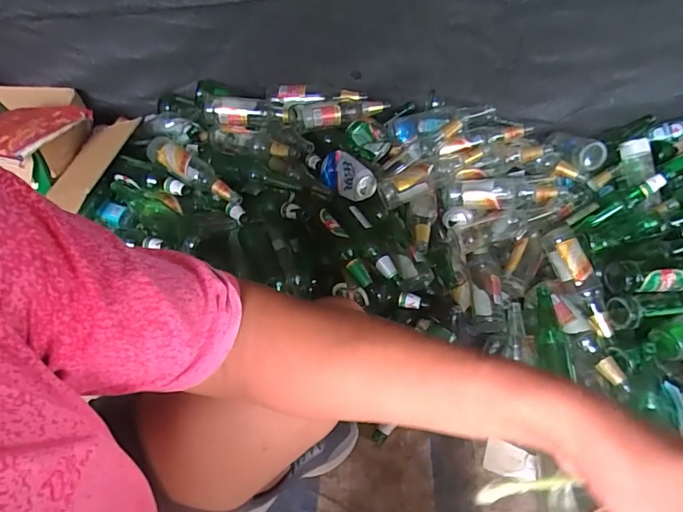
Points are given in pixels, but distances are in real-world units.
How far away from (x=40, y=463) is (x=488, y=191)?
97.4 centimetres

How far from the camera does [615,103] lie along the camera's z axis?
1070 mm

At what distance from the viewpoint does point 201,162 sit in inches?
41.10

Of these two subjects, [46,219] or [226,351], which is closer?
[46,219]

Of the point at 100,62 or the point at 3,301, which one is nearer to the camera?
the point at 3,301

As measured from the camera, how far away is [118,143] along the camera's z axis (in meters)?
1.171

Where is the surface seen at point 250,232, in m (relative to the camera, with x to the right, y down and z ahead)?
(-0.206, -0.052, 0.972)

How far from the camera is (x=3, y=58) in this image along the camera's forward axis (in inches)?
44.58

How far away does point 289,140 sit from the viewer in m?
1.079

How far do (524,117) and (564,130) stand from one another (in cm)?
11.3

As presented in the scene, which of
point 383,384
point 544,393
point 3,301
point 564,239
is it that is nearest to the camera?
point 3,301

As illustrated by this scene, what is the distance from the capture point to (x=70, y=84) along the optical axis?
3.864ft

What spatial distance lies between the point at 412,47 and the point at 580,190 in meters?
0.556

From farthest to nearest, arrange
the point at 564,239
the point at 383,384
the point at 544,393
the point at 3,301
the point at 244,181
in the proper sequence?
1. the point at 244,181
2. the point at 564,239
3. the point at 383,384
4. the point at 544,393
5. the point at 3,301

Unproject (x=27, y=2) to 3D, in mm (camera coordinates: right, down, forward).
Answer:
(-747, -603, 1027)

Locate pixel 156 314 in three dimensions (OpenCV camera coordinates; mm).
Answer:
(-118, 37, 277)

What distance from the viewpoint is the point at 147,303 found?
27.3cm

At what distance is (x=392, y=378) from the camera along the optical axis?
0.311m

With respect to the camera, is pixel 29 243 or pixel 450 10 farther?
pixel 450 10

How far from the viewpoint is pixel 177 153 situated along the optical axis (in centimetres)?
98.6

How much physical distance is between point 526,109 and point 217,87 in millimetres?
812

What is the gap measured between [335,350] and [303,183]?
0.800 m

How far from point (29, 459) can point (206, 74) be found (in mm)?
1166
